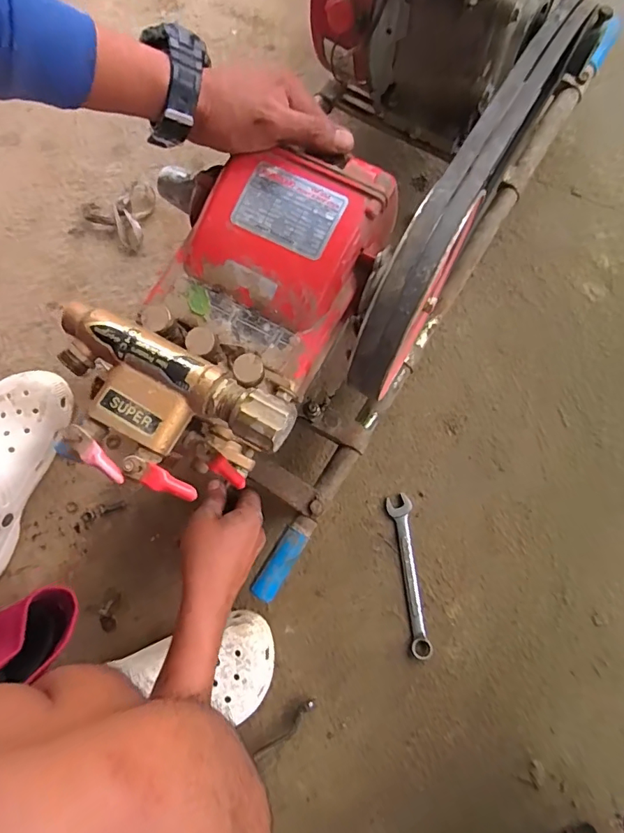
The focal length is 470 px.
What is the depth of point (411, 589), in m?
0.533
